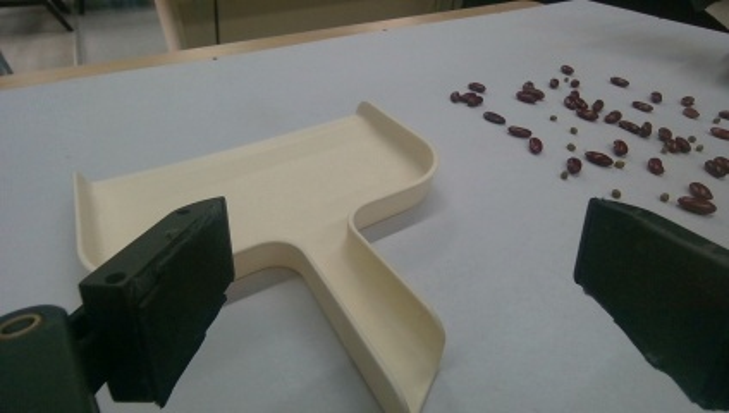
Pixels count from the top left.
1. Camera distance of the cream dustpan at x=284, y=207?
193 mm
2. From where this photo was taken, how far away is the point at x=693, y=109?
305 mm
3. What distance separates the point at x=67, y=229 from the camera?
177 mm
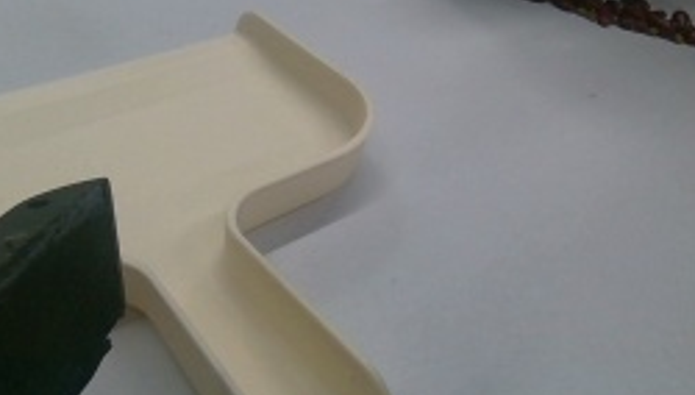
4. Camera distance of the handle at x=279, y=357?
147 mm
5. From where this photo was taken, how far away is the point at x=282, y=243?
176 mm
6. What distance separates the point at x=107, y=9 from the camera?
266 mm
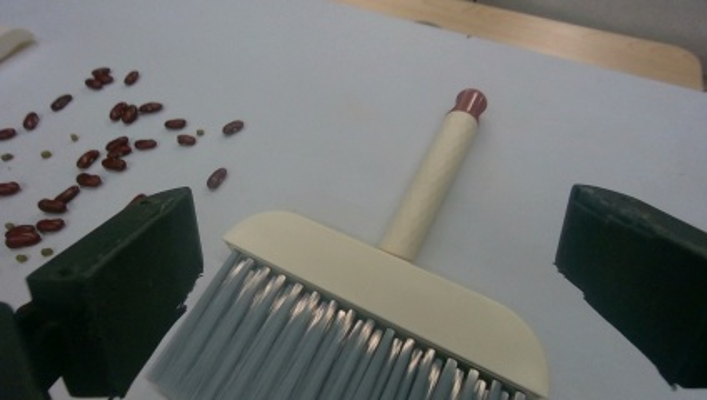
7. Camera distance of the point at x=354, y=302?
164 mm
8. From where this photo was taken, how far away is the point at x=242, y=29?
334 mm
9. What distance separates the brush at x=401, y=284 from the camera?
171 mm
